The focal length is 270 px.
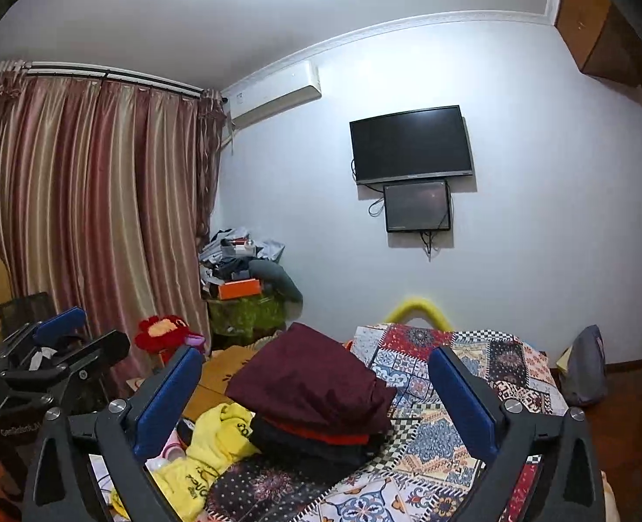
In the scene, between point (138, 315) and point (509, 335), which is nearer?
point (509, 335)

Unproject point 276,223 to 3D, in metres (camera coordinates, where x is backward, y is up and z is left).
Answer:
(-2.055, 0.295, 0.345)

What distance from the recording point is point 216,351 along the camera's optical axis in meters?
1.151

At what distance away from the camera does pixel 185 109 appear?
1855mm

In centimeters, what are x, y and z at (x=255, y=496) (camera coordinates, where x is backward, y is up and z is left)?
(-35.6, -44.9, 12.2)

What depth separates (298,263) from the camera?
2006mm

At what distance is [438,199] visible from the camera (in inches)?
54.82

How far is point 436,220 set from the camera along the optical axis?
1.419m

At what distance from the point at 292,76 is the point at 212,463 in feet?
7.181

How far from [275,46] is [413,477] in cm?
248.4

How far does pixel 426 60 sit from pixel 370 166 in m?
0.888

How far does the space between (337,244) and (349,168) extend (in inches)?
20.53

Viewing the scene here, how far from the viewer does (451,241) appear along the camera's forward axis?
57.45 inches

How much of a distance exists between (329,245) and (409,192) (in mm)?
662

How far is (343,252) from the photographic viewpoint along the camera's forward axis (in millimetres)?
1818

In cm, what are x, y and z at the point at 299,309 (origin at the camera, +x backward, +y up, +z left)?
(-204.8, -37.2, 16.9)

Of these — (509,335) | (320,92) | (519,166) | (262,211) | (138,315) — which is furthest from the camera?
(262,211)

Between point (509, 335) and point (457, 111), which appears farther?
point (457, 111)

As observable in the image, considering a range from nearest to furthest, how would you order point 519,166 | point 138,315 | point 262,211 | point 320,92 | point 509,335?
1. point 509,335
2. point 519,166
3. point 138,315
4. point 320,92
5. point 262,211

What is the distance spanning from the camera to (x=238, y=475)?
404 millimetres

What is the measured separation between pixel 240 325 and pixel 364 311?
0.850 metres

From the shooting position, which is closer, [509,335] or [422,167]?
[509,335]

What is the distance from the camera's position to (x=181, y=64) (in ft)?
4.974
